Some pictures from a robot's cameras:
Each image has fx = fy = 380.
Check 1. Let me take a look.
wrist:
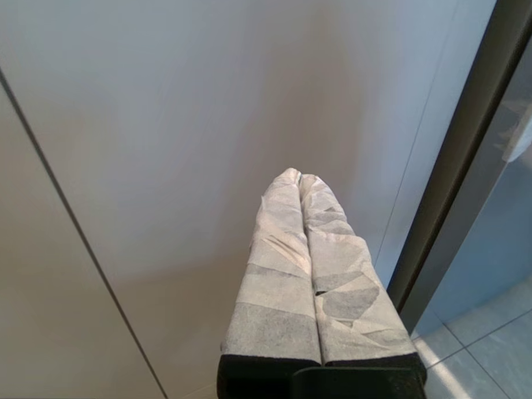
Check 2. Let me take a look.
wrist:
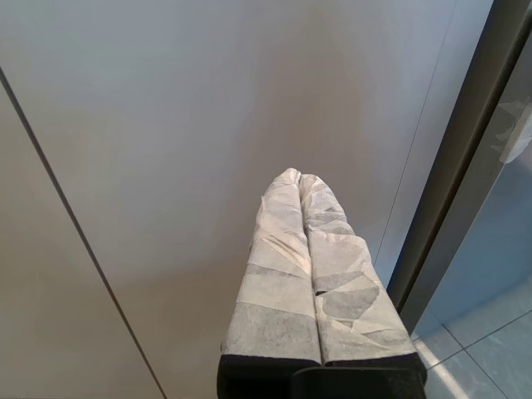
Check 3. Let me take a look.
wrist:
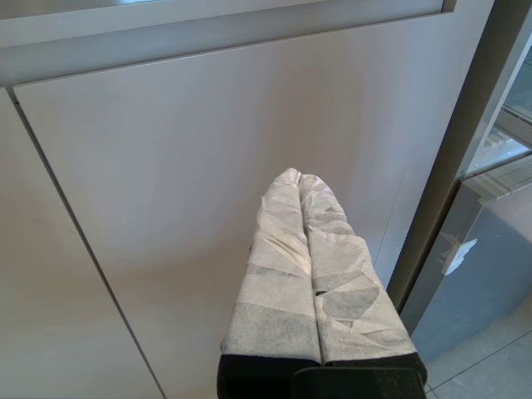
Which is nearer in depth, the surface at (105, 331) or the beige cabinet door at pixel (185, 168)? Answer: The beige cabinet door at pixel (185, 168).
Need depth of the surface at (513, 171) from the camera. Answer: Around 66 cm.
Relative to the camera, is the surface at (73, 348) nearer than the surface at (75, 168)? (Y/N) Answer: N.
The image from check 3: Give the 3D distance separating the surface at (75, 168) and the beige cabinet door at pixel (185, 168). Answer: Around 10 cm.
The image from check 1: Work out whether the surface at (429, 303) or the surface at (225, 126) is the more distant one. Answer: The surface at (429, 303).
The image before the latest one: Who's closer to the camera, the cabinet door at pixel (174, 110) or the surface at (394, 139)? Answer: The cabinet door at pixel (174, 110).
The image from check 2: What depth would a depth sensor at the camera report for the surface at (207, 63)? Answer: Around 34 cm.
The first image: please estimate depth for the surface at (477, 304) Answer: Around 101 cm.
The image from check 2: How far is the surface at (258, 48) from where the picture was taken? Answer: Around 35 cm.
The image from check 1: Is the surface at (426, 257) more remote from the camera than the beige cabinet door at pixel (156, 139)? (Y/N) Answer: Y.
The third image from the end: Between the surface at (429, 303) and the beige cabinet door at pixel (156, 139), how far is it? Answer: Around 71 cm.
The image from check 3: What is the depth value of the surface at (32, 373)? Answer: Around 49 cm.
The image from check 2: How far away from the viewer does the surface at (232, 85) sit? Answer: Around 37 cm.
